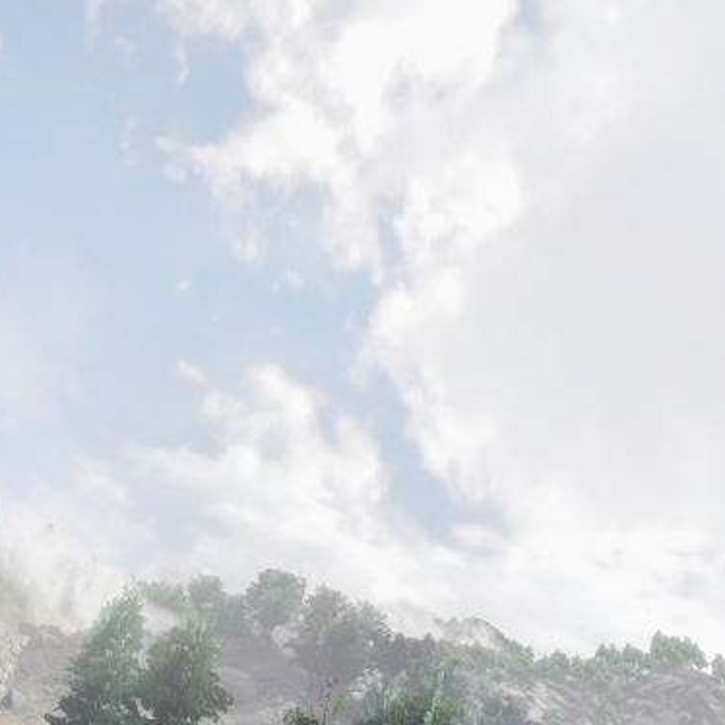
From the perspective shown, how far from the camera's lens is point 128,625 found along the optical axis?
148 ft

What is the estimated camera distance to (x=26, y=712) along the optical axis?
6001cm

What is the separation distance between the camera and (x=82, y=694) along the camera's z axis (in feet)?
106

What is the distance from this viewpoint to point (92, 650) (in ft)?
147

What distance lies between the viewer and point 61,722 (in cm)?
3130

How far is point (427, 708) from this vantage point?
30412mm

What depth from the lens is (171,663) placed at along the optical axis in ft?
88.2
